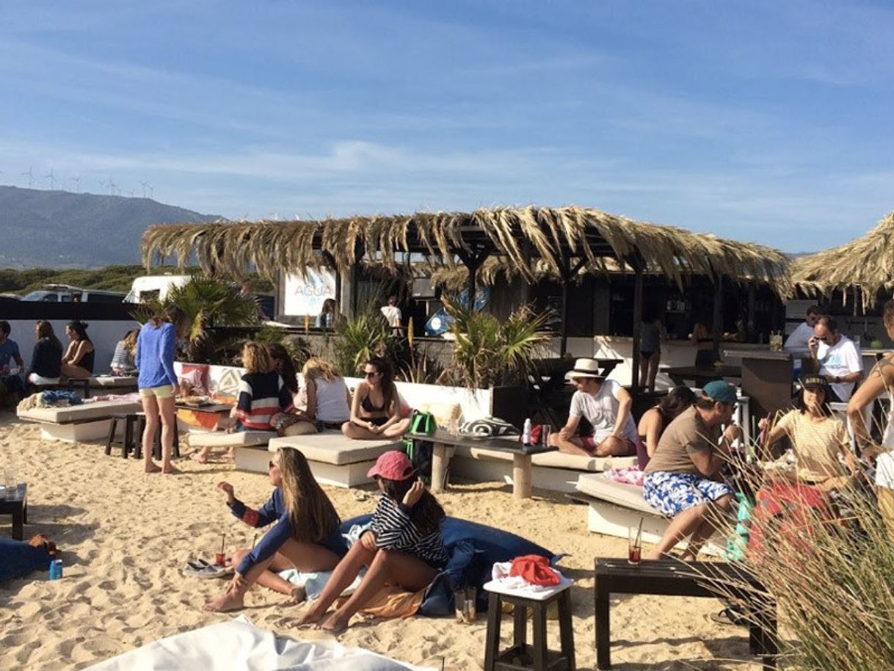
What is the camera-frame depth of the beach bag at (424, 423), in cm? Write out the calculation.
Opposite edges: (409, 425), (437, 425)
Actual size across the line of sight: about 23.8 cm
Size in the image = 437 - 409 = 28 px
Focal length: about 920 px
Distance = focal length * actual size / size in the image = 920 * 23.8 / 28 = 782.0 cm
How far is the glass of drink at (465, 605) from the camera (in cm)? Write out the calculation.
Opposite edges: (465, 587), (466, 624)
Actual size across the line of sight: about 19.0 cm
Size in the image = sqrt((466 - 465)^2 + (624 - 587)^2) = 37 px
Distance = focal length * actual size / size in the image = 920 * 19.0 / 37 = 472.4 cm
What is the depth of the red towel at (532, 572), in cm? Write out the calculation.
Opposite edges: (509, 567), (561, 577)
Actual size across the line of sight: about 23.5 cm
Size in the image = sqrt((561 - 509)^2 + (577 - 567)^2) = 53 px
Distance = focal length * actual size / size in the image = 920 * 23.5 / 53 = 407.9 cm
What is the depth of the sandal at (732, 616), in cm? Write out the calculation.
Opposite edges: (709, 614), (747, 618)
Actual size across the line of sight: about 19.8 cm
Size in the image = sqrt((747 - 709)^2 + (618 - 614)^2) = 38 px
Distance = focal length * actual size / size in the image = 920 * 19.8 / 38 = 479.4 cm
